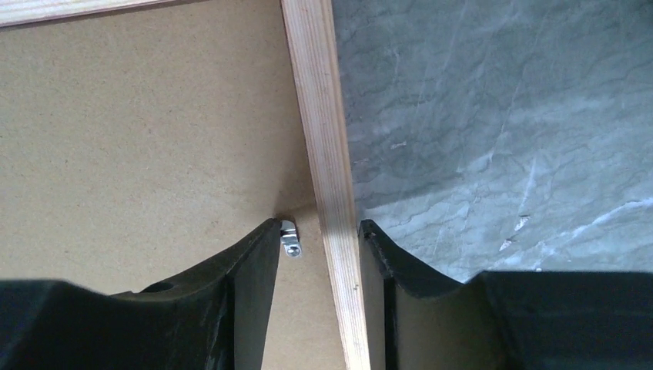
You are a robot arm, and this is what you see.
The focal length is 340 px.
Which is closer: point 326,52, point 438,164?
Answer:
point 326,52
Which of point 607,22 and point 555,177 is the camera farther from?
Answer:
point 555,177
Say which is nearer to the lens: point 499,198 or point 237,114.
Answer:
point 237,114
